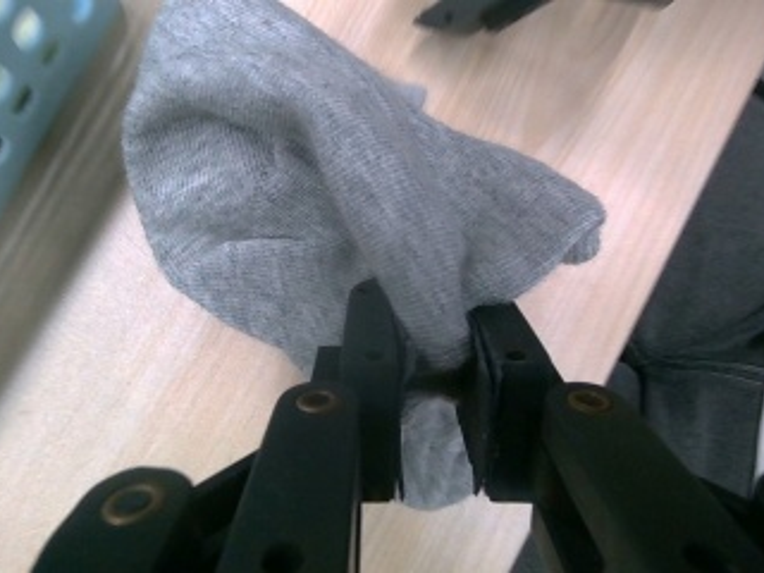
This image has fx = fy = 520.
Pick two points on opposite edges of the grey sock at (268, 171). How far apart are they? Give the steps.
Actual size: about 8.0 cm
Opposite edges: (135, 90), (481, 302)
Size in the image = sqrt((481 - 135)^2 + (302 - 90)^2) = 406 px
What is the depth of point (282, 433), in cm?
6.4
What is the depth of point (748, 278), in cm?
30.1
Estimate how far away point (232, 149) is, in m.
0.111
